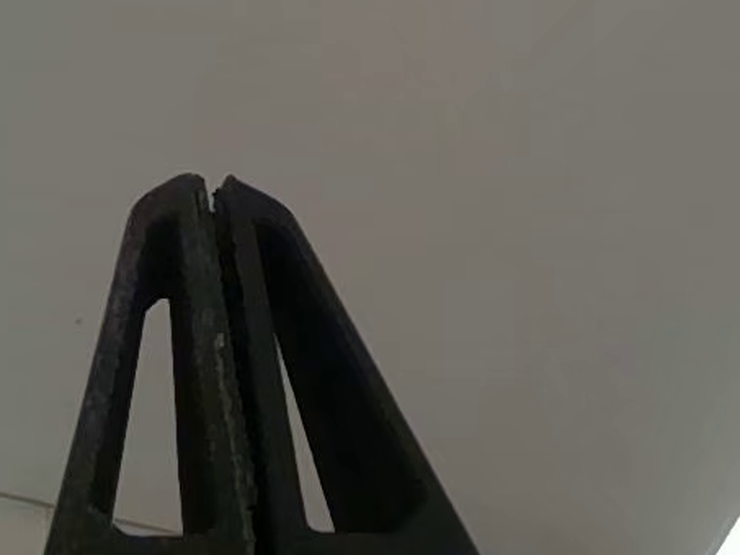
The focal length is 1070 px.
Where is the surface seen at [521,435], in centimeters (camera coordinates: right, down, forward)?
(10.1, 11.2, 80.1)

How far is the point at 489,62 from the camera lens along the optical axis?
613 millimetres

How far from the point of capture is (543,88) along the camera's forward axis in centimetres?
62.2

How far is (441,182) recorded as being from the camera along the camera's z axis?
2.187ft

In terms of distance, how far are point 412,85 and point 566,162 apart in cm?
10.0

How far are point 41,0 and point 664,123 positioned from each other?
0.358 metres

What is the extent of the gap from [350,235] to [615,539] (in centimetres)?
33.9

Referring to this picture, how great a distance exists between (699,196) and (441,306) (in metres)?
0.167

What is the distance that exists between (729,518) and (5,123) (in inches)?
22.79

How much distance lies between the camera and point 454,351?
75.5 cm

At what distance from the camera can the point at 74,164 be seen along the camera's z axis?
2.216 ft

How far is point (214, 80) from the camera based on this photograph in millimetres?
629

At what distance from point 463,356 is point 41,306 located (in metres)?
0.303

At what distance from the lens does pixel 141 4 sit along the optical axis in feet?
1.962

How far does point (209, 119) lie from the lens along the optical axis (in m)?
0.647

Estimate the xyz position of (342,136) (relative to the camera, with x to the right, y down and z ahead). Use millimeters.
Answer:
(-20, -85, 650)

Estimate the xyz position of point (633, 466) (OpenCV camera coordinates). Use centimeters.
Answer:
(17.7, 13.3, 81.2)

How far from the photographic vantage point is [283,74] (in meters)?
0.624
